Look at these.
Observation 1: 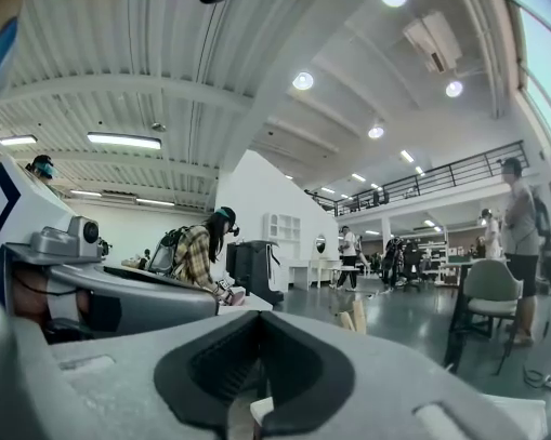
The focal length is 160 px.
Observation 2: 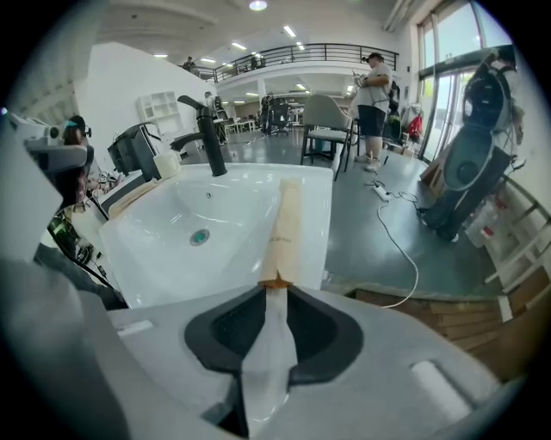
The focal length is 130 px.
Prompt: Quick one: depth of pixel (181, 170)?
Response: 0.42 metres.

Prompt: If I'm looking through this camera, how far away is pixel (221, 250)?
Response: 0.29 metres.

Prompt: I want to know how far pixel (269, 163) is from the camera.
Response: 1.80 metres.

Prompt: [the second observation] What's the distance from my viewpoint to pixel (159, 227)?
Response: 0.32 metres.

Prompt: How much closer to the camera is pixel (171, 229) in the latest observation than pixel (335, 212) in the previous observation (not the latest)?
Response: 7.44 metres.

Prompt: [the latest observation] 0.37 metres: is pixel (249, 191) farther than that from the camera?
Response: No.

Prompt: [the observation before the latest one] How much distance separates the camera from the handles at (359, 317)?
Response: 0.41 metres.

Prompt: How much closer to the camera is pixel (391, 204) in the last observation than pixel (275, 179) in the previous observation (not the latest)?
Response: 3.54 metres.

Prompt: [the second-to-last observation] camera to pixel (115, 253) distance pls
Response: 3.50 metres.

